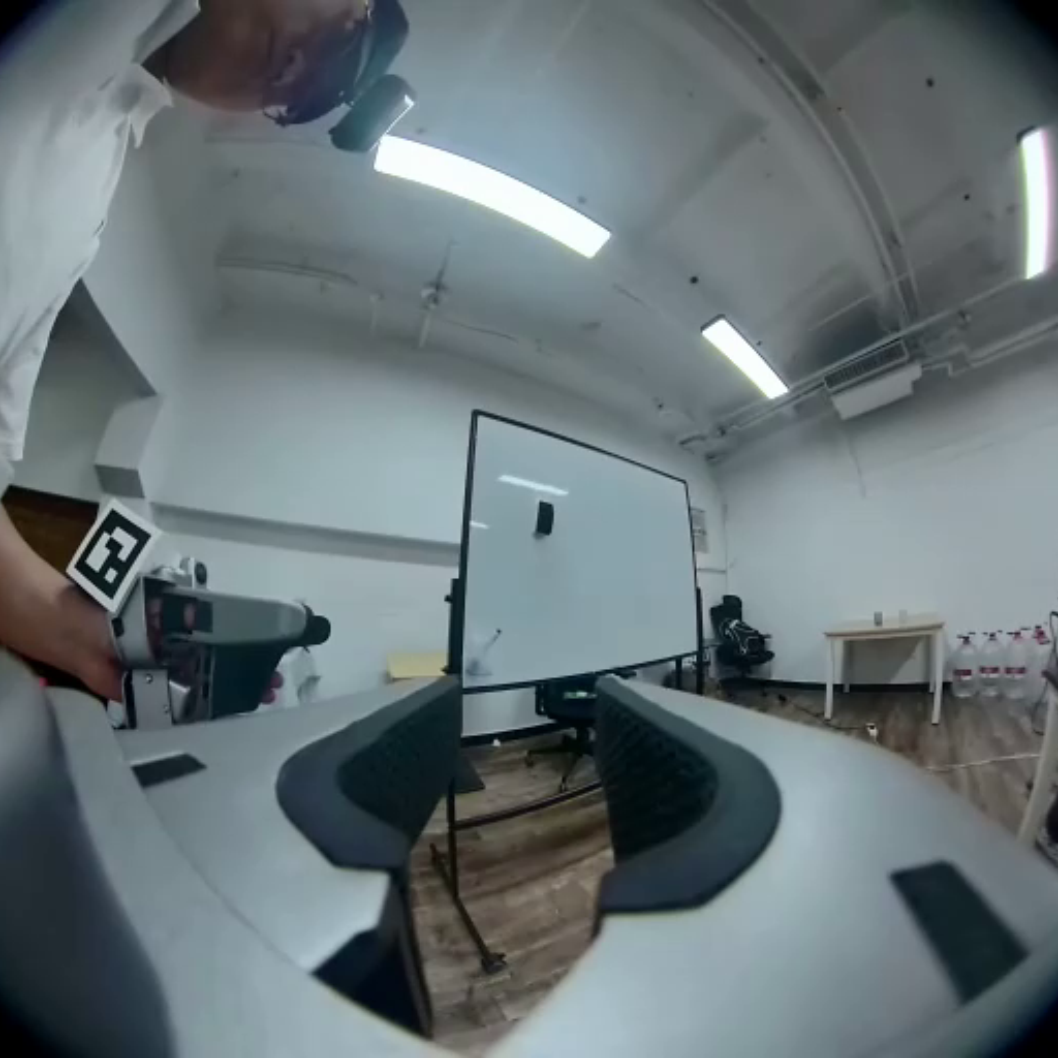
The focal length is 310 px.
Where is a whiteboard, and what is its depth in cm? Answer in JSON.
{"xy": [573, 546], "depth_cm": 114.0}
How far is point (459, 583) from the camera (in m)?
0.907
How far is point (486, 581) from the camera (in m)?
0.948
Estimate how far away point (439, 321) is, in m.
2.112
